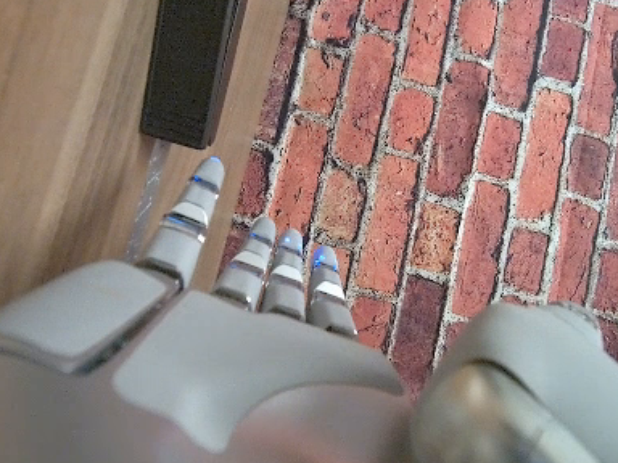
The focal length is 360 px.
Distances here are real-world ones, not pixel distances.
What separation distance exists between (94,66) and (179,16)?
0.197ft

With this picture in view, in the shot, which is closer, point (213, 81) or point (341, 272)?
point (213, 81)

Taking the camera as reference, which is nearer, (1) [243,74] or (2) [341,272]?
(1) [243,74]

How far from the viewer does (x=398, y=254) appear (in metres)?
0.498

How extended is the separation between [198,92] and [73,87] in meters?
0.067

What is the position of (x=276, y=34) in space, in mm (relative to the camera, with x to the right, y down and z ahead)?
(-43, -245, 482)

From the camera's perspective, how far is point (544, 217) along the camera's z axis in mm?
505

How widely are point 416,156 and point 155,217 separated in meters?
0.374

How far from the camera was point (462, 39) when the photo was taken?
51.7cm

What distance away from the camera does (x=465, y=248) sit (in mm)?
500

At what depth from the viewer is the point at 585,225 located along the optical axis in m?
0.507

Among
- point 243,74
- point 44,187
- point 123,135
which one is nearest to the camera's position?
point 44,187

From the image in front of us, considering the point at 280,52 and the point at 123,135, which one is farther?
the point at 280,52

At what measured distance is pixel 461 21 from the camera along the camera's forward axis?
0.518m

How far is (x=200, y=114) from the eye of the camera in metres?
0.207

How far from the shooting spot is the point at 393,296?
0.496 m

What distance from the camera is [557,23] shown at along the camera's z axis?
1.711ft

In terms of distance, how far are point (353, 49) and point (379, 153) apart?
14.7 cm

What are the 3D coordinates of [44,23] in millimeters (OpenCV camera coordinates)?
(-93, -68, 130)

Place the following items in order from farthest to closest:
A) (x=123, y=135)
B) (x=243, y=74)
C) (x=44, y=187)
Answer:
(x=243, y=74) → (x=123, y=135) → (x=44, y=187)

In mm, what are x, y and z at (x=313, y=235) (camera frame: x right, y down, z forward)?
(7, 5, 499)

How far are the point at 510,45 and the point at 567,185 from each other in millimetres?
208

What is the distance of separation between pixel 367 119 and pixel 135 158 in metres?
0.367
